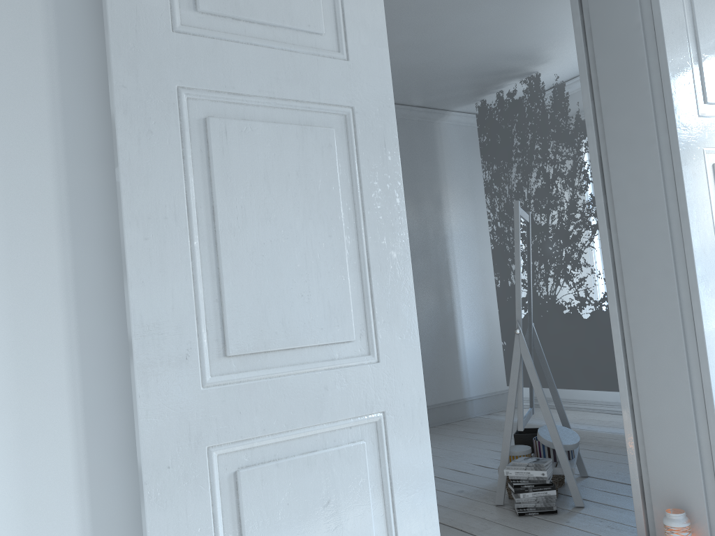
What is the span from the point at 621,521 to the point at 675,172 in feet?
4.93

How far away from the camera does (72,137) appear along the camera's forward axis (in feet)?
3.93

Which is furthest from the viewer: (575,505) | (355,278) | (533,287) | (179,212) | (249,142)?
(533,287)

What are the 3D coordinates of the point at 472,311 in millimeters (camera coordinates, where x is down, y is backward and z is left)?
(299, -5742, -1065)

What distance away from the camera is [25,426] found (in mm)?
1102

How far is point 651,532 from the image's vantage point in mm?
2414

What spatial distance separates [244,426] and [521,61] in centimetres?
425

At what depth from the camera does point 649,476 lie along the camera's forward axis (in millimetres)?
2393

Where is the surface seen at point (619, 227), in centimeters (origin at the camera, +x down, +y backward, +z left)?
(-20, -245, -104)

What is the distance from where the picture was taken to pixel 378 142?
1.50 metres

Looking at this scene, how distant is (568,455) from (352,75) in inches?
93.5

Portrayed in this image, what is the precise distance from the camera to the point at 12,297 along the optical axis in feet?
3.65

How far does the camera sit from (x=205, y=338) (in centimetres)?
122

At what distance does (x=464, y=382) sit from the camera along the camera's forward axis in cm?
560

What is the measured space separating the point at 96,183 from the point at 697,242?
1996 millimetres

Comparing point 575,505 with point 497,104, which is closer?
point 575,505

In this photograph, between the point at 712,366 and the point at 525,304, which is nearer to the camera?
the point at 712,366

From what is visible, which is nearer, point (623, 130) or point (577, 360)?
point (623, 130)

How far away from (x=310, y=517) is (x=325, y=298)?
18.2 inches

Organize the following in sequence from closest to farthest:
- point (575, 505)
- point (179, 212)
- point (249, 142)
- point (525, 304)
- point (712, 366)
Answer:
point (179, 212), point (249, 142), point (712, 366), point (575, 505), point (525, 304)

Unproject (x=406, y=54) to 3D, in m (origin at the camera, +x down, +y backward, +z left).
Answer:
(-1.59, -4.38, -0.34)

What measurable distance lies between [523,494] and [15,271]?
2.46m

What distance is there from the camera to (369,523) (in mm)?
1369
